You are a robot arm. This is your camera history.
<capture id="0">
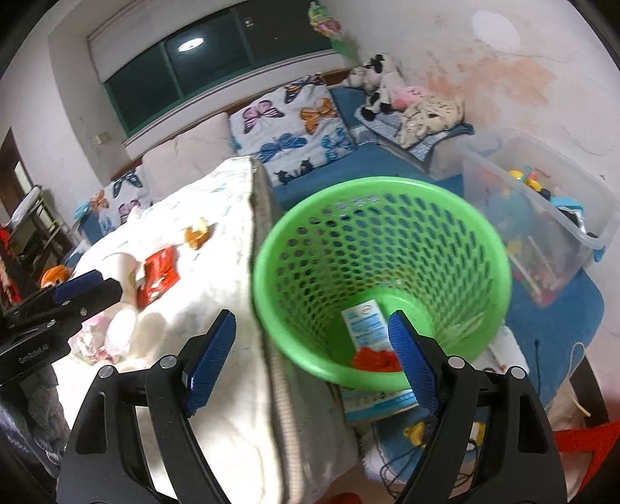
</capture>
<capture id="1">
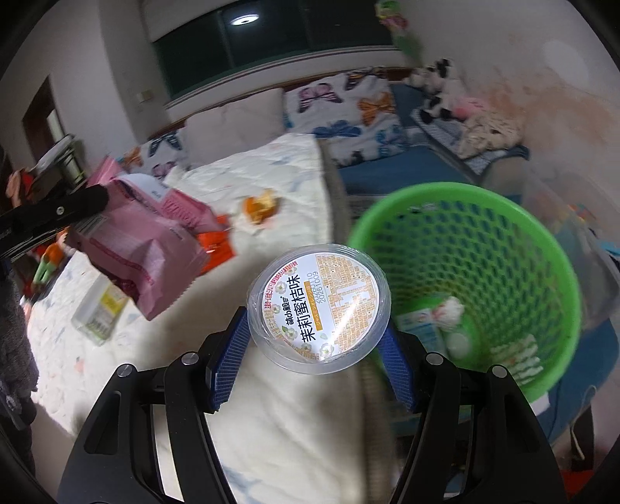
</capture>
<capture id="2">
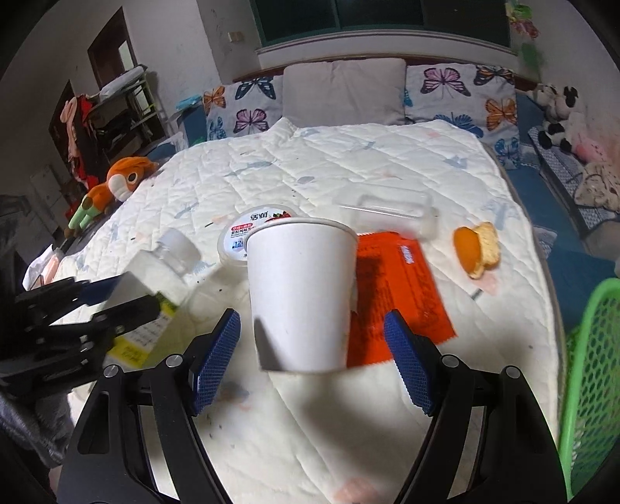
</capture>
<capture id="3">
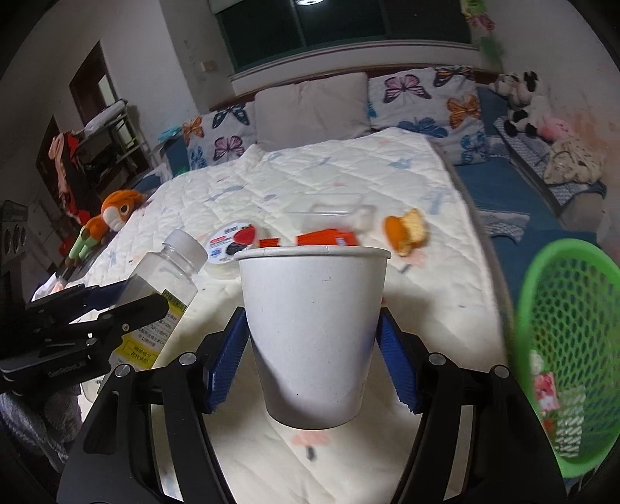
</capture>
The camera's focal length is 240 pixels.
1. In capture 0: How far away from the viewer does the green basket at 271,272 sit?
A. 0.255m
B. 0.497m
A
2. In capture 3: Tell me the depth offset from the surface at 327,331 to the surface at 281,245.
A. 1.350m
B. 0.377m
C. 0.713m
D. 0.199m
D
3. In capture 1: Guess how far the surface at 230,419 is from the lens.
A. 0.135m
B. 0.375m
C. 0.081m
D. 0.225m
A
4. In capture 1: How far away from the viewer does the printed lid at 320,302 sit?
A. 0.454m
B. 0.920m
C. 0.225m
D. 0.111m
D
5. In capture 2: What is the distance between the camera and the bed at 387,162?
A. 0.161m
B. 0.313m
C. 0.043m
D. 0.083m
B
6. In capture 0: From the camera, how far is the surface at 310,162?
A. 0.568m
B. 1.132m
B
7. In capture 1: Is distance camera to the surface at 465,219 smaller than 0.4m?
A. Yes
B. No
A
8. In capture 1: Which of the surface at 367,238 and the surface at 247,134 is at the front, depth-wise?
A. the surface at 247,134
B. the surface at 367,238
B
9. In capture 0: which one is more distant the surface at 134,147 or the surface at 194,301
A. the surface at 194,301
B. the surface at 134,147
B
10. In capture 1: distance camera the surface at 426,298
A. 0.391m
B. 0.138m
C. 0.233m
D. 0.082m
A
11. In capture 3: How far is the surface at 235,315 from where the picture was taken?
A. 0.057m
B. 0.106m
B
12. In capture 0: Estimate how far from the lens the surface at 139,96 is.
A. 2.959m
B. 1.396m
B
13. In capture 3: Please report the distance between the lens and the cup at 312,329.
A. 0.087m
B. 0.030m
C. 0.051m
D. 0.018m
A
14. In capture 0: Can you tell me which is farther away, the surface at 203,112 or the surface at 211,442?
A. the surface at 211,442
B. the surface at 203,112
B
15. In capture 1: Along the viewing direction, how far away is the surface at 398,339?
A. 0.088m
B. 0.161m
A
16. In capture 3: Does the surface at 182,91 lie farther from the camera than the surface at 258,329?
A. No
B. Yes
B
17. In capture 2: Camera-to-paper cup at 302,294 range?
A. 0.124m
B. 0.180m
A
